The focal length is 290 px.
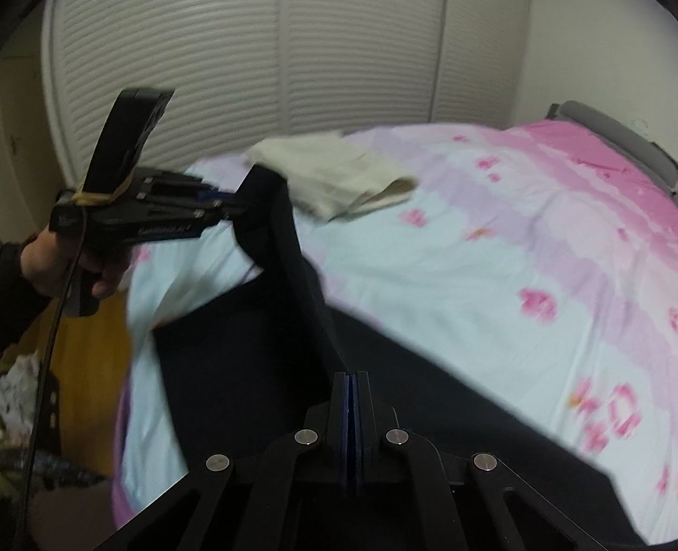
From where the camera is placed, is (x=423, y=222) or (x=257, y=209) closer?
(x=257, y=209)

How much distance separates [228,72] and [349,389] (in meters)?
1.173

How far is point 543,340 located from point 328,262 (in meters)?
0.292

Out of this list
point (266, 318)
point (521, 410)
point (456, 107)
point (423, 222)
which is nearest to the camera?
point (521, 410)

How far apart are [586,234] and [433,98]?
1.381 m

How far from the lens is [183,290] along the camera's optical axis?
0.349 metres

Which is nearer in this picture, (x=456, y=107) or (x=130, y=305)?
(x=130, y=305)

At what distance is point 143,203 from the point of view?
182 mm

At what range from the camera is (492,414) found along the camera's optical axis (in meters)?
0.214

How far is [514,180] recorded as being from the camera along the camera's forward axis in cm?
55.3

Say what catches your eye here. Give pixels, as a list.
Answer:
- wooden floor [90,377]

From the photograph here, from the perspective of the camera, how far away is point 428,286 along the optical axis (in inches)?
13.49

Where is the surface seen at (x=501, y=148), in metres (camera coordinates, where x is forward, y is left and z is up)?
(0.732, -0.500, 0.413)

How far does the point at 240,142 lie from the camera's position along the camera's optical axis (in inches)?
41.48

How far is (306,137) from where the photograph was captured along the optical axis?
0.588 m

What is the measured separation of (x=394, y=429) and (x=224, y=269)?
1.135ft

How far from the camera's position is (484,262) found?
36.6 cm

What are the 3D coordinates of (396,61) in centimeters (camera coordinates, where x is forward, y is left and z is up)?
(113.4, -27.3, 109.5)
